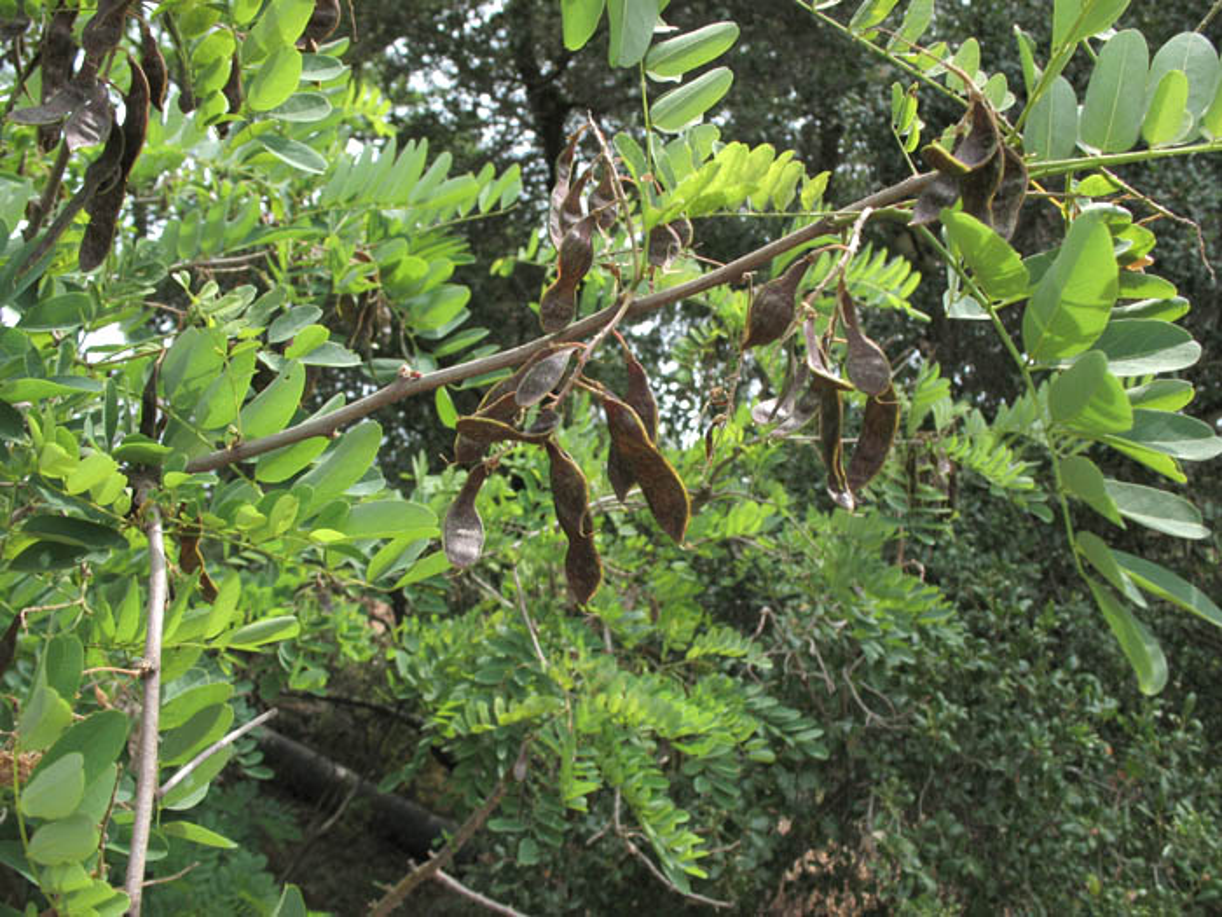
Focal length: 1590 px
Depth-wise, the point at column 259, row 41 exceeds the dark brown pod pair seen at column 575, row 523 by 13.6 cm.
The camera sees the dried seed pod seen at column 648, row 468 at a depth of 55.2 cm.
By my estimate, the green leaf seen at column 1072, row 294 is 52.6 cm from the camera.
The 3D distance between the green leaf seen at column 1072, row 294 and the tree branch seen at column 564, row 336 comes to 17.8 cm.
Along the camera's viewing axis, the tree branch seen at column 564, row 336 is 57.8 cm out.
The point at column 601, row 9 has a depth from the camera of 57.6 cm.
